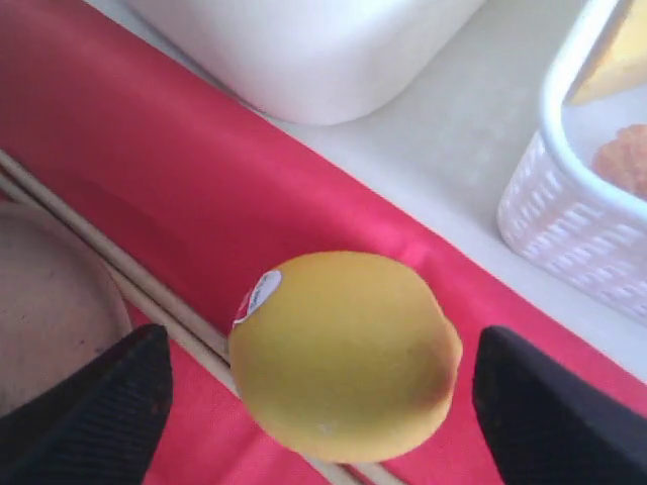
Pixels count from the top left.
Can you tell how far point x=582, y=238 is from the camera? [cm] That's 12.5 cm.
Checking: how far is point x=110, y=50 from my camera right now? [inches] 8.1 in.
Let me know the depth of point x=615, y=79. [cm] Roughly 16.8 cm from the viewpoint.
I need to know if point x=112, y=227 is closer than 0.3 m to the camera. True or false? True.
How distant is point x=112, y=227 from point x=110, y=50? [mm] I get 74 mm.
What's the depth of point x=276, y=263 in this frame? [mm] Estimated at 177 mm.
